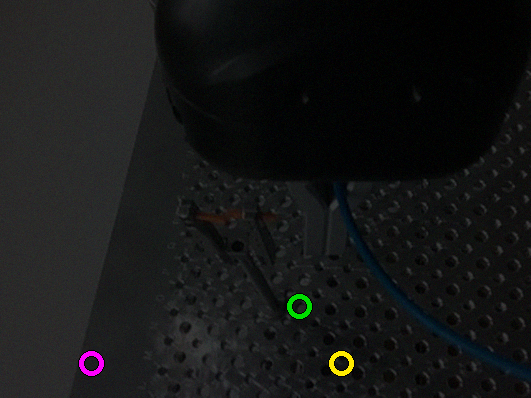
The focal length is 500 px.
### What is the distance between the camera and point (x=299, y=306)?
The camera is 0.355 meters from point (x=299, y=306).

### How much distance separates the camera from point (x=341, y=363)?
Approximately 0.330 meters.

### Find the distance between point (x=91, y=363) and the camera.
Looks like 0.356 meters.

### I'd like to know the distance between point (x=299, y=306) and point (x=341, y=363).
Around 0.049 meters, point to point.

